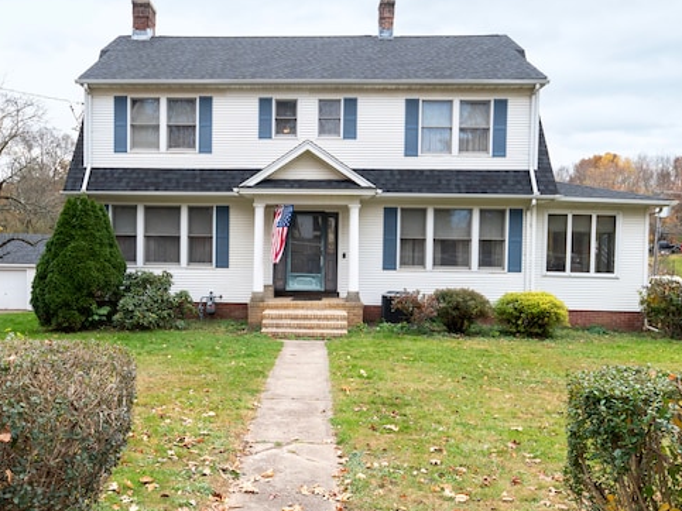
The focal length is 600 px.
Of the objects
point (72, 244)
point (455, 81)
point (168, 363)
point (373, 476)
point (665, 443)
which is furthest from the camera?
point (455, 81)

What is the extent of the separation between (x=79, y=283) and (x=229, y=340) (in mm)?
3816

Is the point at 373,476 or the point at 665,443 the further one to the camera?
the point at 373,476

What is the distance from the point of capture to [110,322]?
1385 centimetres

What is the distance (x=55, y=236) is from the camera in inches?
528

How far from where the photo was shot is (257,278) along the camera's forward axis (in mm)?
14938

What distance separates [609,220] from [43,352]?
15700 mm

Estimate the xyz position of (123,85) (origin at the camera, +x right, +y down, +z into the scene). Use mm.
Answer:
(-5764, -4508, 15707)

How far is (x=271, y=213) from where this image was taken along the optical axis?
16.0 meters

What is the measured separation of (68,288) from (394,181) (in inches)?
331

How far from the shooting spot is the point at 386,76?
53.0 feet

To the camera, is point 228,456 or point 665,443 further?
point 228,456

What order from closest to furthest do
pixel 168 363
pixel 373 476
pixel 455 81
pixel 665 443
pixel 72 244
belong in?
pixel 665 443 < pixel 373 476 < pixel 168 363 < pixel 72 244 < pixel 455 81

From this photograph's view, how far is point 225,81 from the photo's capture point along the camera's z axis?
1572 cm

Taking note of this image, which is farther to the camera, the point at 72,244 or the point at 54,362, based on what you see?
the point at 72,244

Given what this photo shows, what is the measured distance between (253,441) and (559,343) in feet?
30.4

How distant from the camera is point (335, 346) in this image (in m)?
12.0

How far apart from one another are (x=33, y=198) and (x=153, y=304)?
22322 mm

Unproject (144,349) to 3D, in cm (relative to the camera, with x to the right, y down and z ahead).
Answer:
(-371, 177, 1108)

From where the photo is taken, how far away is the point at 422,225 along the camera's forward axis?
1622cm

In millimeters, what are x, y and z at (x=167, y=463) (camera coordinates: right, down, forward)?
(-1525, 1829, 5142)

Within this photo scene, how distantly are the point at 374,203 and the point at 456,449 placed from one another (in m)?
10.6

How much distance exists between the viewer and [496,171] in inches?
638
